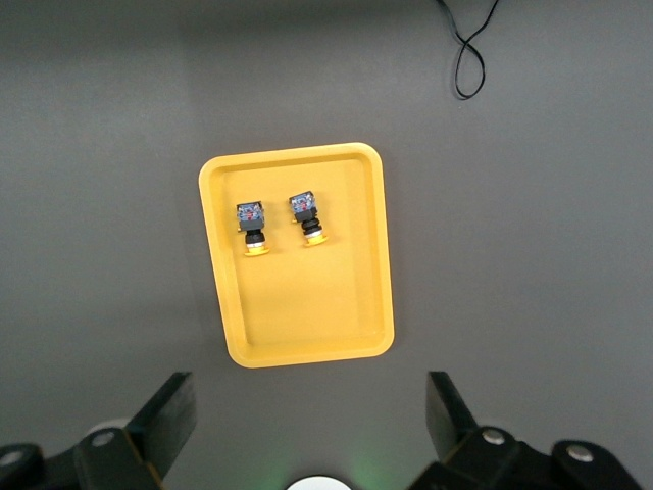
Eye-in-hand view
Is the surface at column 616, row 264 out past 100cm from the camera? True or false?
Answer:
false
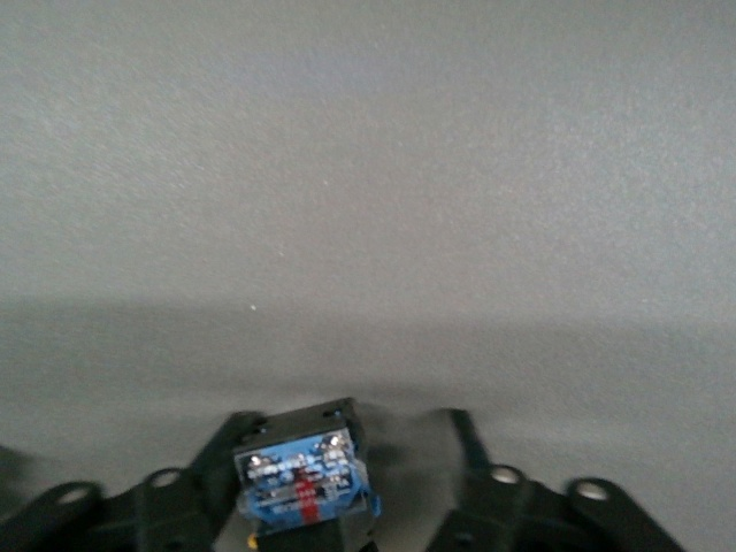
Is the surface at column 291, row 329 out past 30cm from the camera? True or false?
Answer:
false
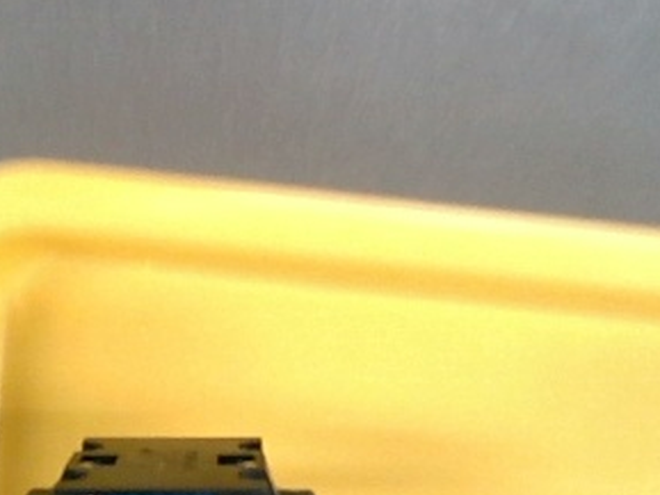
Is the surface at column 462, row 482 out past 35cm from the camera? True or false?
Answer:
false
